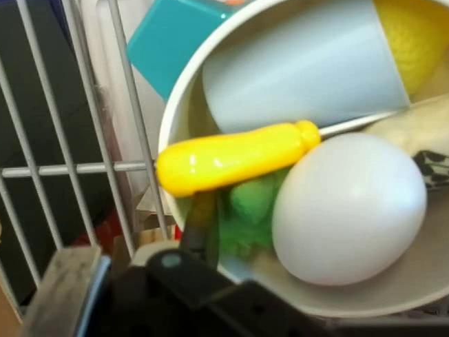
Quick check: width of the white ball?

5.2cm

